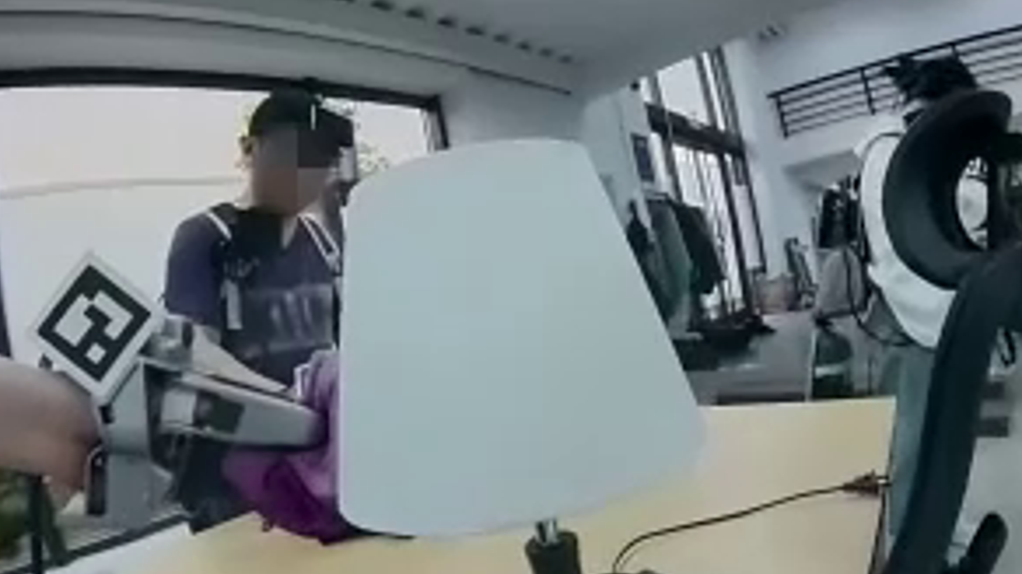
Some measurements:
the shade est. width = 156 millimetres
